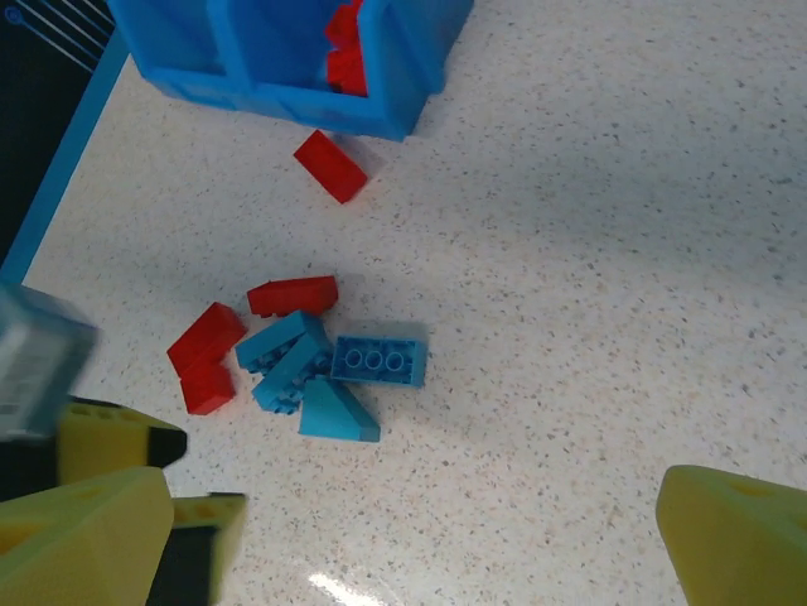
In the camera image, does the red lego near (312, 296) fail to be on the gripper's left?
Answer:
no
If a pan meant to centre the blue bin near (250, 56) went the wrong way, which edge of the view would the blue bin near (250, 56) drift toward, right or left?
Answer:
left
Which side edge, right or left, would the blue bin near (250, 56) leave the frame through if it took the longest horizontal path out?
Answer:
right
